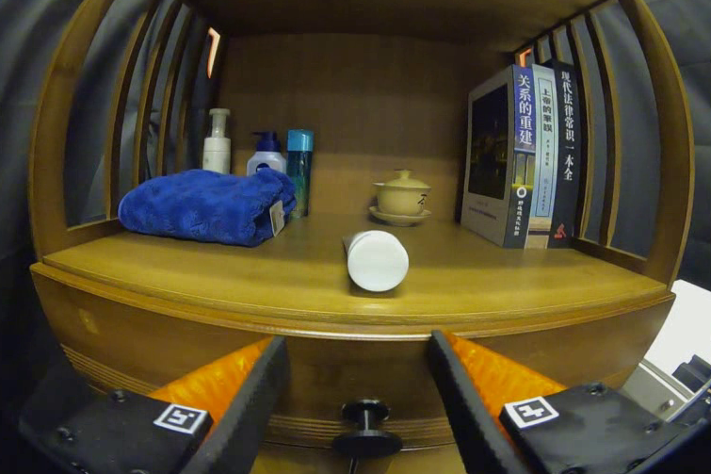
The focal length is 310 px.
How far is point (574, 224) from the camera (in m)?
0.34
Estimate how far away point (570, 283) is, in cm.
21.7
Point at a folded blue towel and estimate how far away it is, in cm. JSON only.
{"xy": [205, 206], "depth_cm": 28.1}
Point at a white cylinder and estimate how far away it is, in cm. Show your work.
Location: (377, 259)
Endpoints: (345, 265), (408, 258)
Span in the image = √((408 − 345)² + (265 − 258)²) = 63 px
Real span ≈ 4.1 cm
Distance = focal length × real span ÷ span in the image = 310 × 4.1 ÷ 63 = 20.2 cm
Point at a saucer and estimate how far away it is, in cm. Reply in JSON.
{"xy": [399, 220], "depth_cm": 46.9}
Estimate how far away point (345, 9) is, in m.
0.41
